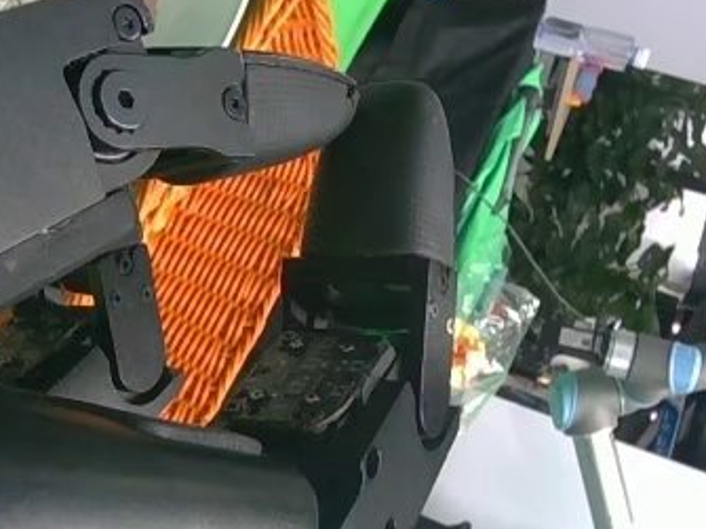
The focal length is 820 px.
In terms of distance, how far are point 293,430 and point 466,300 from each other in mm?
1033

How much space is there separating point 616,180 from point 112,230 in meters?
4.52

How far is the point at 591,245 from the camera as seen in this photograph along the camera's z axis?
4326 millimetres

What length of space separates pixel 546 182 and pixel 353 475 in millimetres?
4433

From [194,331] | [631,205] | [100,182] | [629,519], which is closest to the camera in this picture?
[100,182]

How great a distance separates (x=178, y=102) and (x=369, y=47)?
3.932ft

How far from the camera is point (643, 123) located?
443.3cm

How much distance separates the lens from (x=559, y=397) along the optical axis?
163.6 centimetres

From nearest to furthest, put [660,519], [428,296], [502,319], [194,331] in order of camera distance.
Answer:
[428,296]
[194,331]
[502,319]
[660,519]

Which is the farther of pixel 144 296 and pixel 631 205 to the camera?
pixel 631 205

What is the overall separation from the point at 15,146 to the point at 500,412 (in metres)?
2.04

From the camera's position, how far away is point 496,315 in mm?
1130

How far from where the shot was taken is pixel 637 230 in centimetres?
434.8

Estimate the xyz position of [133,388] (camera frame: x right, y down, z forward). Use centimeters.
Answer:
(-4.3, 2.4, 15.9)

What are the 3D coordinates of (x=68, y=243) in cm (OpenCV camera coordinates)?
(-3.9, -0.3, 11.2)

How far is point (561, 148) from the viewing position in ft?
14.44

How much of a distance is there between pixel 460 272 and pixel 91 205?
3.494 feet

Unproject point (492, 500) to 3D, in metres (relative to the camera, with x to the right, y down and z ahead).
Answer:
(0.330, 0.564, 1.940)

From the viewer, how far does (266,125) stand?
13.8 cm

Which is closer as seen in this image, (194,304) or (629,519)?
(194,304)

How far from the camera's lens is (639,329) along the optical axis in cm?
423.6

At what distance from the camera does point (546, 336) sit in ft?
4.18

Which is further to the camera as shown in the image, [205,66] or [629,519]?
[629,519]
